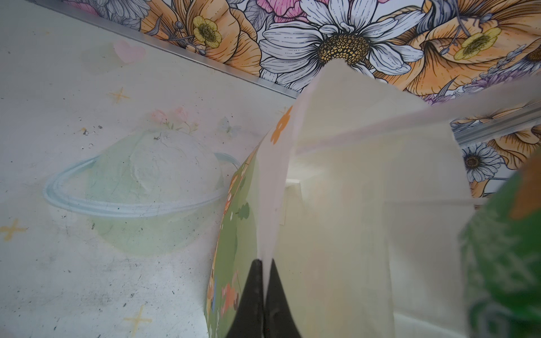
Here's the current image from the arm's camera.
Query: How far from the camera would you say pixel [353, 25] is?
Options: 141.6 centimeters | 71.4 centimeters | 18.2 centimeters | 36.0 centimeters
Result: 36.0 centimeters
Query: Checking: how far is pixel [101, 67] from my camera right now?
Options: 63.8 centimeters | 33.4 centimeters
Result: 33.4 centimeters
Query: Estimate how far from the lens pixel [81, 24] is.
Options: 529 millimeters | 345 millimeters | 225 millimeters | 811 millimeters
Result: 345 millimeters
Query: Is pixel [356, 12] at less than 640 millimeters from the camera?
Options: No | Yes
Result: Yes
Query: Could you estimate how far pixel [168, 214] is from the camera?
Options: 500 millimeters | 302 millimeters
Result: 302 millimeters
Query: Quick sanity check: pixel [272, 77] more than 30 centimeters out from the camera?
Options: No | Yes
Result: Yes
